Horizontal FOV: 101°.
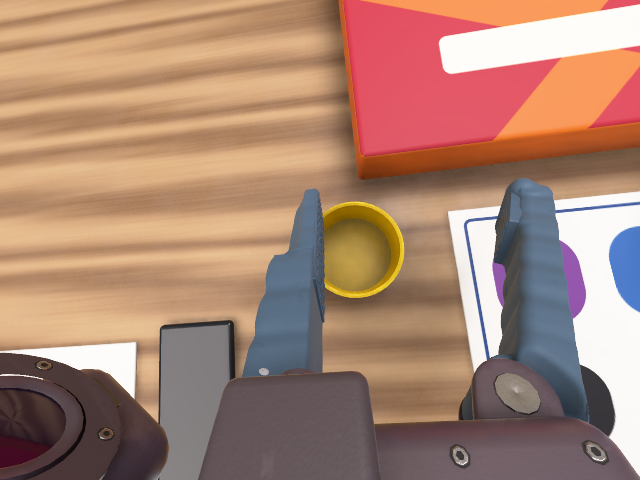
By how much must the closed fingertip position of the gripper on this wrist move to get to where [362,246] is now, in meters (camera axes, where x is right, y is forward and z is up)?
(0.039, 0.051, -0.030)

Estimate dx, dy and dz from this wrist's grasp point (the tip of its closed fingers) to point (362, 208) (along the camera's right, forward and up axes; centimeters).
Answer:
(3.4, 1.8, 0.2)

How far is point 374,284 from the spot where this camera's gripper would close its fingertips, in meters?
0.093

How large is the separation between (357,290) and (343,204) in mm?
84

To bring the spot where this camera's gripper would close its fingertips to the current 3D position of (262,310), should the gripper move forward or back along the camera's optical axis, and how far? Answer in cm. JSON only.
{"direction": "back", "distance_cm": 9.5}

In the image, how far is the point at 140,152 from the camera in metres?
0.301

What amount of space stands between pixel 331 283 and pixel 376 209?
0.084 meters

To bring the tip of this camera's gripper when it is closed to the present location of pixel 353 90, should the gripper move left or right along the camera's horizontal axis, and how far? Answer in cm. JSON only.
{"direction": "right", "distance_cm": 2.7}

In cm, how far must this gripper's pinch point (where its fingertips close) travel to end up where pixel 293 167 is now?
9.7

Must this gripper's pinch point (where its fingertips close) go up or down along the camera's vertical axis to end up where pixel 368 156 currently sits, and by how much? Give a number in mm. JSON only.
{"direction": "up", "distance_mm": 44}

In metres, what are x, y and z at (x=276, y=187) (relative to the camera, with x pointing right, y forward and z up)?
(-0.045, 0.277, 0.055)

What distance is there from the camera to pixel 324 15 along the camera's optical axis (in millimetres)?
302

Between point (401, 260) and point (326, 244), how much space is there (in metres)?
0.079

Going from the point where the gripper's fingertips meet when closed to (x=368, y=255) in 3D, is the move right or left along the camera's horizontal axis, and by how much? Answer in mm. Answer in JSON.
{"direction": "right", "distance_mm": 44}

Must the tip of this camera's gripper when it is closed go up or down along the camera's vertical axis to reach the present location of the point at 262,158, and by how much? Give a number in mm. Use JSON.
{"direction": "up", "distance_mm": 63}

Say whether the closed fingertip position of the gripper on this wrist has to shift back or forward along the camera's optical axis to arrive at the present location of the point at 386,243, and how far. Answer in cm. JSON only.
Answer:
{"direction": "forward", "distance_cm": 4.9}

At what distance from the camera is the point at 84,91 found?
323 mm

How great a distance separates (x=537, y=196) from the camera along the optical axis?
148mm

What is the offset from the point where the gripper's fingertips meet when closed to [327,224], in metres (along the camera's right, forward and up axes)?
(0.005, 0.041, -0.009)

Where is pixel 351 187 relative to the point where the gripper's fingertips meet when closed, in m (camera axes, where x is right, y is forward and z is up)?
(0.030, 0.066, 0.029)
